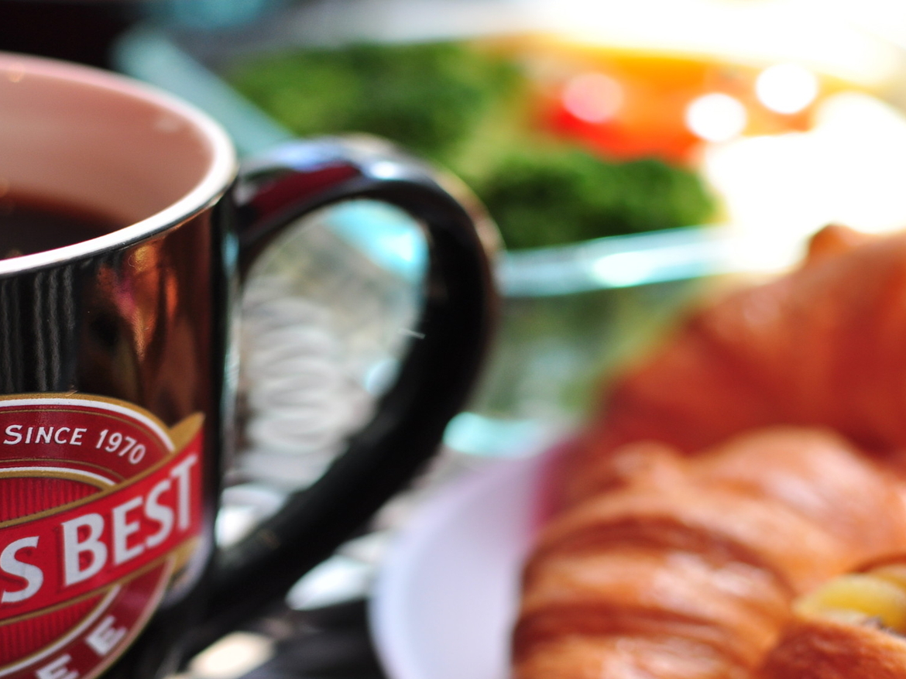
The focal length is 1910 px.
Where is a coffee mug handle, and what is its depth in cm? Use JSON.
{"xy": [413, 383], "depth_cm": 28.8}
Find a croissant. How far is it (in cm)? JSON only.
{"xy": [683, 605], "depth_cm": 28.2}
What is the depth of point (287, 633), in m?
0.309
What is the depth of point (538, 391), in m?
0.418
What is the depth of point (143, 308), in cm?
23.3
